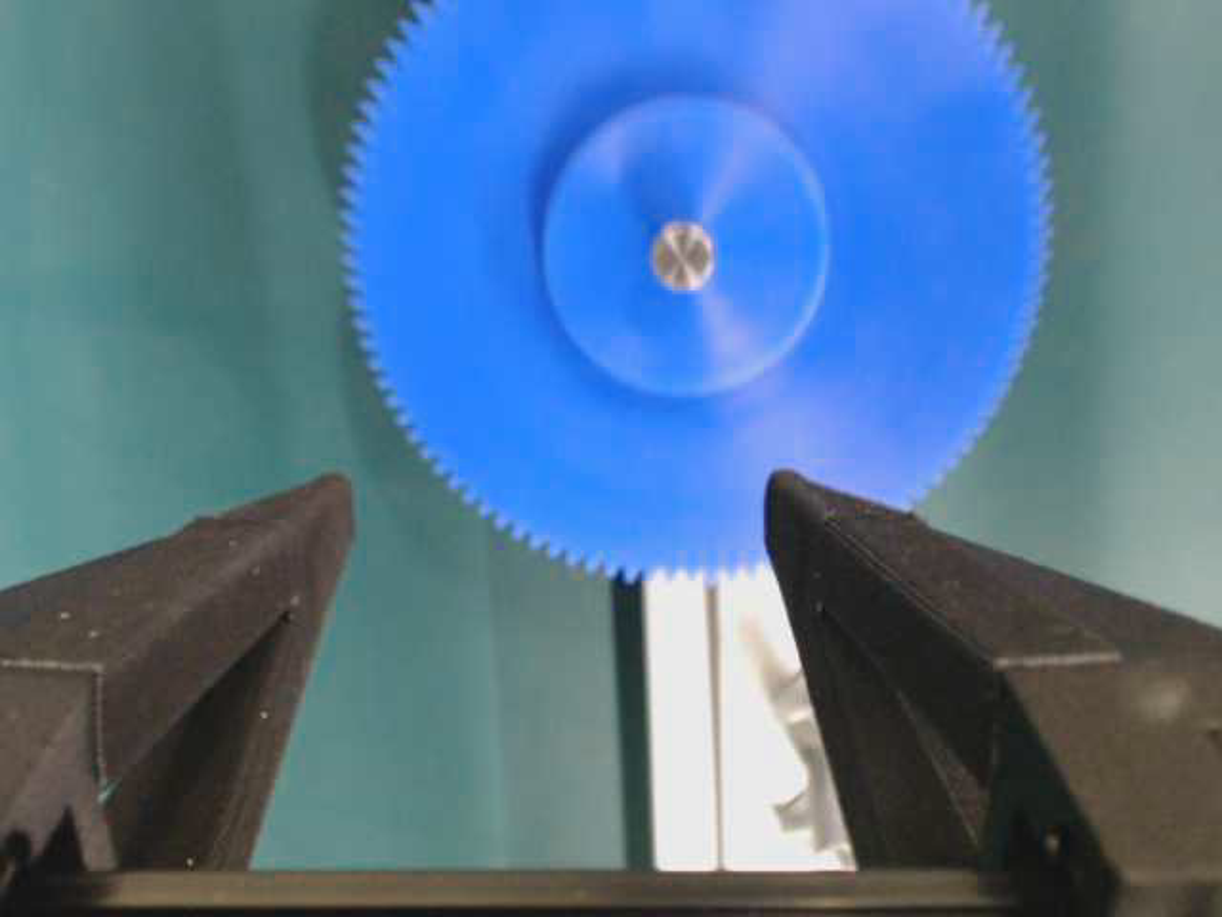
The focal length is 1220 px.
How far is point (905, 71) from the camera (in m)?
0.254
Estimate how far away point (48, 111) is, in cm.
31.9
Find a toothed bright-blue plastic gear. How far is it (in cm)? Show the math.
Location: (850, 148)
Edges: (352, 287), (1041, 287)
Span in the image = 1041 − 352 = 689 px
True span ≈ 15.1 cm
Distance = focal length × true span ÷ span in the image = 1220 × 15.1 ÷ 689 = 26.7 cm
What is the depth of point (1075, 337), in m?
0.307
